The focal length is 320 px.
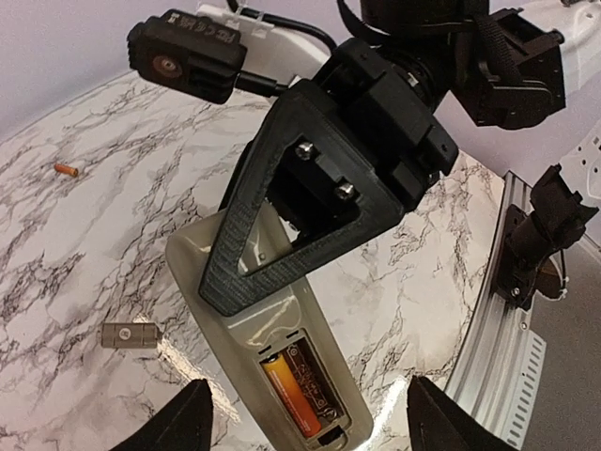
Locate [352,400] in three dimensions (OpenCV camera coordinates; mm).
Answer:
(21, 77, 130)

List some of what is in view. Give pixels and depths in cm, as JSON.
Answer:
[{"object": "aluminium frame rail", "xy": [507, 347], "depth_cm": 31.2}, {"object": "small grey cover plate", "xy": [130, 336], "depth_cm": 24.8}, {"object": "remote control", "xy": [270, 322], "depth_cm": 11.8}]

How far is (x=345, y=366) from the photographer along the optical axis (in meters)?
0.13

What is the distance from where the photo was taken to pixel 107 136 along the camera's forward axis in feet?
1.28

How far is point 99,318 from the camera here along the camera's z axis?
250 mm

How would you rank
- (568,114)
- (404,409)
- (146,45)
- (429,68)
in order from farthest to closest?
1. (568,114)
2. (429,68)
3. (146,45)
4. (404,409)

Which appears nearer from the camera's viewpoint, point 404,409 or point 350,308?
point 404,409

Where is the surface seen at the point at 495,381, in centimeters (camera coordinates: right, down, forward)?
(21.1, 16.6, 28.4)

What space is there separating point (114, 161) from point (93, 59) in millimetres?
282

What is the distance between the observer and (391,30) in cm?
13.9

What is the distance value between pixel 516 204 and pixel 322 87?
521 mm

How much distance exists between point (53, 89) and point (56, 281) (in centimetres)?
39.4

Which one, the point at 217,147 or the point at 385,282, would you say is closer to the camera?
the point at 385,282

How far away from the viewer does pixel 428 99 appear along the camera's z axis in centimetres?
14.9

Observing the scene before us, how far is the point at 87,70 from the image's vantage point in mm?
449

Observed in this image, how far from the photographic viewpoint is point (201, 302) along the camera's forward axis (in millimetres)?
111

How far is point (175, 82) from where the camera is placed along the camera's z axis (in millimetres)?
129

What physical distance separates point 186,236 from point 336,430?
107 millimetres
